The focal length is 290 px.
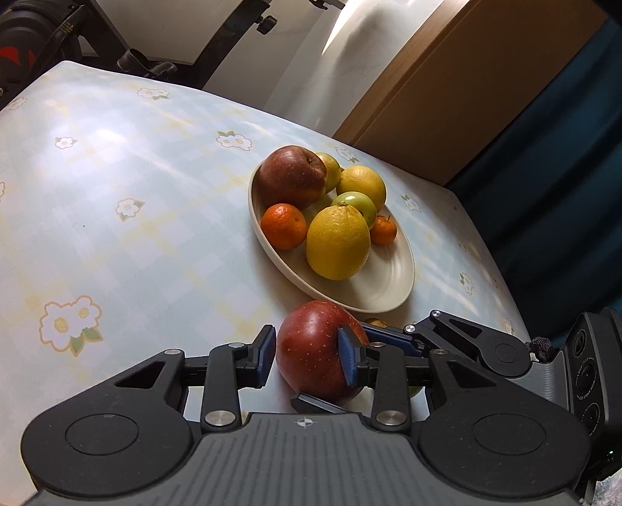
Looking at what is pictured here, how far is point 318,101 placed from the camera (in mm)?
654

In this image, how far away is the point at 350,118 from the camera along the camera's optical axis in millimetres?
520

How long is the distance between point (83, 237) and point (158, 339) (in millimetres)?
94

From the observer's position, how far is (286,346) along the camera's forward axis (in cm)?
15.3

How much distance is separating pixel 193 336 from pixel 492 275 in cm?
57.6

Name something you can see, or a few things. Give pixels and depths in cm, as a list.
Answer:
- fruit plate [381, 288]: 28.8 cm
- flowered tablecloth [128, 218]: 19.2 cm

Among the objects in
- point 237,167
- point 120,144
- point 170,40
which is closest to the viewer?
point 120,144

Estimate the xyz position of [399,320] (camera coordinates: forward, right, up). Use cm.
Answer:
(28.8, 9.7, -5.9)

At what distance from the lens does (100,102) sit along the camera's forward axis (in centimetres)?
23.4

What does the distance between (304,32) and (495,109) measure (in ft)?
2.215

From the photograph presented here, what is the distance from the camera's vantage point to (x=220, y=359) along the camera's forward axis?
3.60 inches

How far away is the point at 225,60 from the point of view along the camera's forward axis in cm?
78.4

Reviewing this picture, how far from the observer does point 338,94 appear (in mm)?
580

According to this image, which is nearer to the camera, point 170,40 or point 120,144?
point 120,144

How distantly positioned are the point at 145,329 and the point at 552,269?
2.519 ft

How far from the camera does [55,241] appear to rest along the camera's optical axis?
0.148 metres

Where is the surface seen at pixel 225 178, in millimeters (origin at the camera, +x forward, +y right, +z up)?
(269, -78, 83)

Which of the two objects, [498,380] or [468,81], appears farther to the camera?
[468,81]
